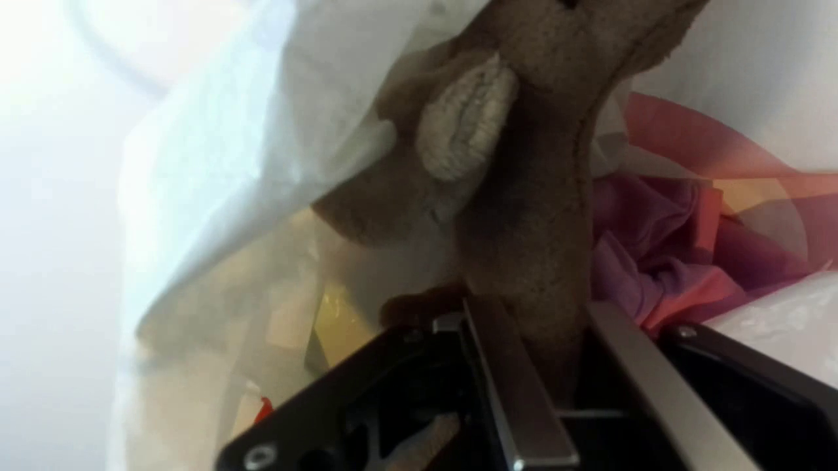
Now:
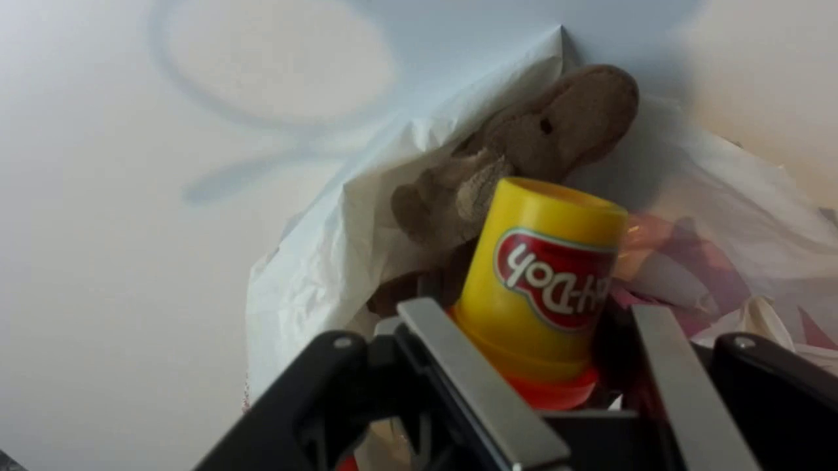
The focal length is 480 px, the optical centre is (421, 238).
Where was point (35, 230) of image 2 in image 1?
out of view
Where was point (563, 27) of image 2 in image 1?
hidden
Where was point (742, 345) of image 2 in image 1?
on the gripper
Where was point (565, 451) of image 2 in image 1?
on the gripper
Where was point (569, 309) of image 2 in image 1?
moved
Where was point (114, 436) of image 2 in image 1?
out of view
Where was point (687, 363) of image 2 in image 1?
on the gripper
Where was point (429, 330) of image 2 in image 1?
on the gripper
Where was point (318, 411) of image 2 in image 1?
on the gripper
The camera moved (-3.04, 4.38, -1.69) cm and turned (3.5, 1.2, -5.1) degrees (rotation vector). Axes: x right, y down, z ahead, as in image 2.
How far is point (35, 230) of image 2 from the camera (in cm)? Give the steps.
Same point in image 1: out of view, so can't triangulate
Estimated depth ≈ 32.9 cm
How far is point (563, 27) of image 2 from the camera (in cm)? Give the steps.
Same point in image 1: hidden, so can't triangulate
Estimated depth ≈ 22.7 cm
